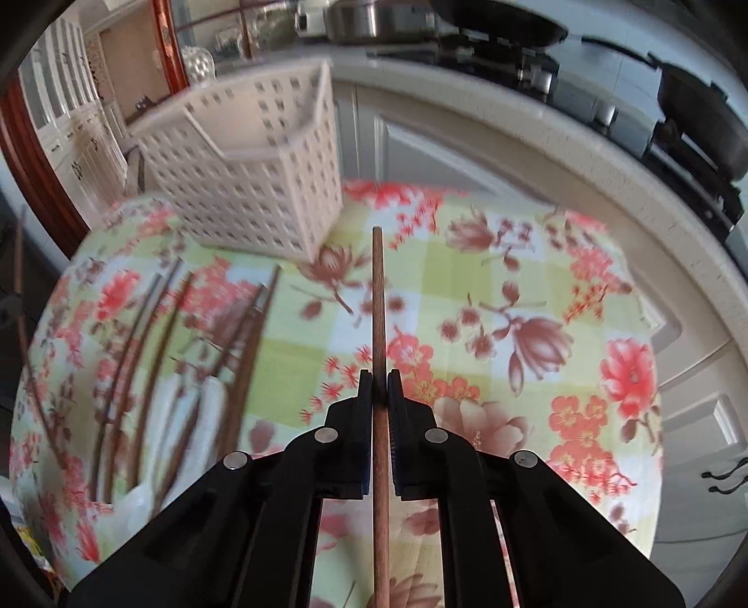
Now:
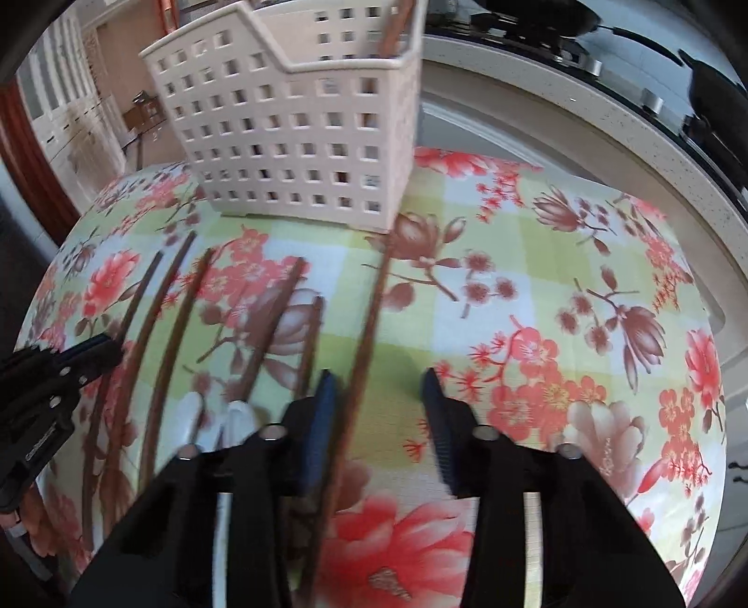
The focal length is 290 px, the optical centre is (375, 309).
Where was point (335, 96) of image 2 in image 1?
[255, 176]
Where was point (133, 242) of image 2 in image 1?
[135, 262]
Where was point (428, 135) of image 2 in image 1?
[393, 157]
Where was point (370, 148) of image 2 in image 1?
[284, 209]
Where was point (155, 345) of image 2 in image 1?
[152, 342]
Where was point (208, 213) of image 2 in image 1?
[191, 242]
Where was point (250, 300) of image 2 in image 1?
[214, 311]
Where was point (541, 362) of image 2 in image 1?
[414, 362]
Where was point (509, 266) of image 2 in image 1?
[405, 286]
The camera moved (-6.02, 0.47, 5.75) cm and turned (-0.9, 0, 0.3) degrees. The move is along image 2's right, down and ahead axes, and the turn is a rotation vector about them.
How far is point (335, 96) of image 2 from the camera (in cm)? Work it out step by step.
Match in image 1: (255, 176)
Lens distortion: too large to triangulate
Depth ~ 10.0 cm
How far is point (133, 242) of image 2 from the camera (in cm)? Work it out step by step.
Match in image 1: (135, 262)
Lens distortion: too large to triangulate
Depth ~ 19.2 cm
